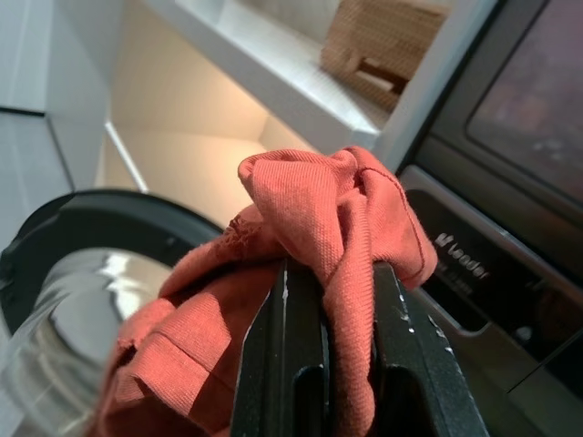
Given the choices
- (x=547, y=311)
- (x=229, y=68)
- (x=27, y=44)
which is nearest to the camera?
(x=547, y=311)

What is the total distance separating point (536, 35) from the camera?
24.4 cm

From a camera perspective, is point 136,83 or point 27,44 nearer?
point 136,83

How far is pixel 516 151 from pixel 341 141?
5.08 inches

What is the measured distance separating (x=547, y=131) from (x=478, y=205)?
0.220 ft

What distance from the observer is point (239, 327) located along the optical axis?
0.351 feet

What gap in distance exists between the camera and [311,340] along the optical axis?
7.5 centimetres

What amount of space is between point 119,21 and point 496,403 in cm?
87.0

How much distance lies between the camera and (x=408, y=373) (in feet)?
0.22

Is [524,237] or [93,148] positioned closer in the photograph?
[524,237]

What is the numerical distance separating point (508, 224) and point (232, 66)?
0.32 meters

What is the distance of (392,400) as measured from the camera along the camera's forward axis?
7.1 centimetres

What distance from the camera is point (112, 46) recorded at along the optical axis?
2.528 feet

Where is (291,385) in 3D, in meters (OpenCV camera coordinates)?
(0.001, 0.030, 0.065)

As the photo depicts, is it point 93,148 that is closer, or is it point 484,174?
point 484,174

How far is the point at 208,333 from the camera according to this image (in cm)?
10.3

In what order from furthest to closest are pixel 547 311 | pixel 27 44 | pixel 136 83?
pixel 27 44 > pixel 136 83 > pixel 547 311

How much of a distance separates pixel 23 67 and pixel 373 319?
1.61 metres

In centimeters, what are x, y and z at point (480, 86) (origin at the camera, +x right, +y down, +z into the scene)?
(14.8, -10.5, 27.3)

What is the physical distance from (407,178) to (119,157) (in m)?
0.67

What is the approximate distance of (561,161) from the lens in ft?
0.78

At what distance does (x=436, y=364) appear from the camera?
6.9 centimetres

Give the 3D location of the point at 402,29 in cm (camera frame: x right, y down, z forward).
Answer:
(13.2, -22.4, 41.2)
